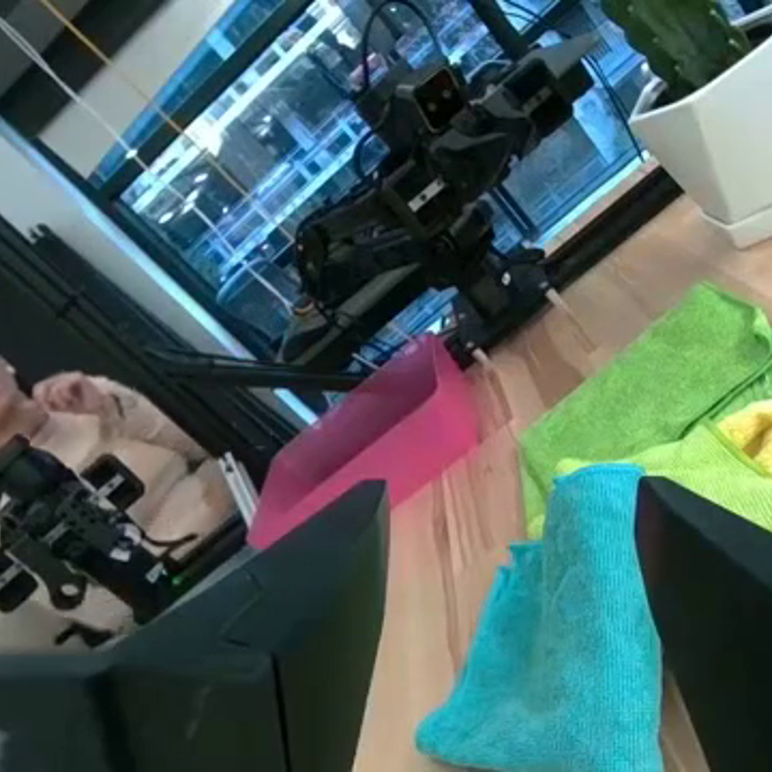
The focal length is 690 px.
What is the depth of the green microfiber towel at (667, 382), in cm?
49.4
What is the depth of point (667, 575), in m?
0.092
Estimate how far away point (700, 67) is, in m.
0.506
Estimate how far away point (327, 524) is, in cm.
8.6
